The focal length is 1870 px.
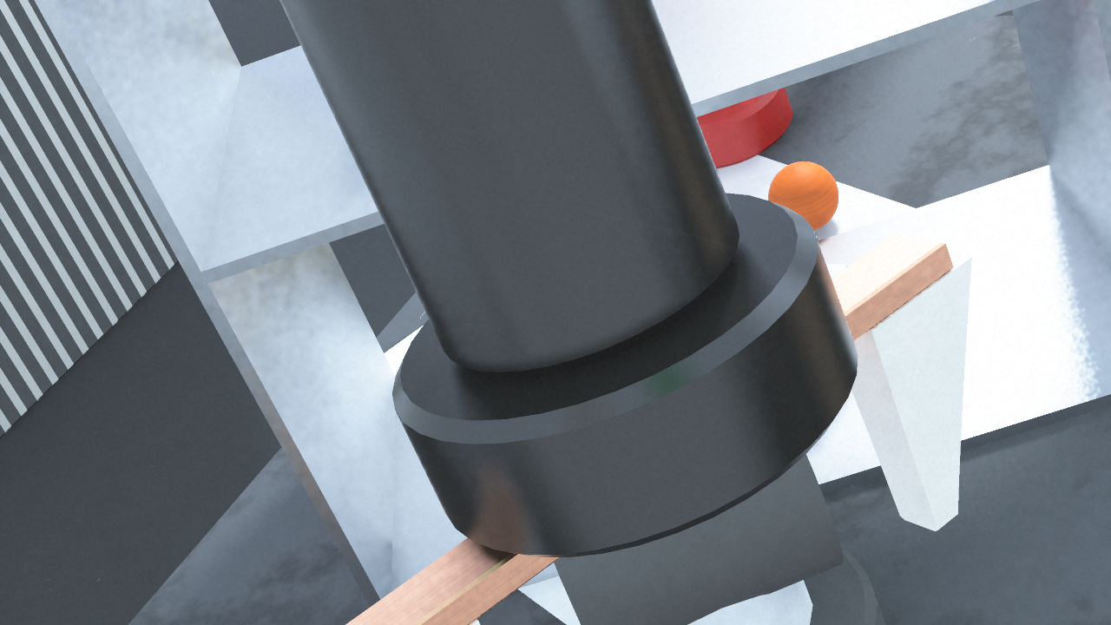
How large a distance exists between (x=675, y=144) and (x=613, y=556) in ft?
1.60

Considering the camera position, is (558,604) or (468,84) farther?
(558,604)

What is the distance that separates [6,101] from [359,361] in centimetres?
196.2

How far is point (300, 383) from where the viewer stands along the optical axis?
0.95 meters

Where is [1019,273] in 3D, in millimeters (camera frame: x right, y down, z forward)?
(255, -21, 1024)

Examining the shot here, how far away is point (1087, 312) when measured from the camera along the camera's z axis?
38.47 inches

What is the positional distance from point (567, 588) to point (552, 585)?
209 millimetres

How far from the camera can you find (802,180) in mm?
1115

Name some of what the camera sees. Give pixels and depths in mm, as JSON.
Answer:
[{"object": "ball", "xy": [806, 192], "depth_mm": 1113}]

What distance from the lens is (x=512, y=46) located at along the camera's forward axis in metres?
0.26

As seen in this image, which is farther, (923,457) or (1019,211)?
(1019,211)

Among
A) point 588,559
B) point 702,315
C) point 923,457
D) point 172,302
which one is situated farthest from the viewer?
point 172,302

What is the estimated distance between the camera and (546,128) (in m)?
0.27

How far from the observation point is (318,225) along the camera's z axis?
850 millimetres

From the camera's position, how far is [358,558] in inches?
37.44

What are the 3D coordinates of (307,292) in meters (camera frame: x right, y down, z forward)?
(-0.135, -0.011, 1.019)

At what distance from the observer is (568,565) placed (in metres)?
0.75

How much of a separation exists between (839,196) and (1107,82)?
334 millimetres
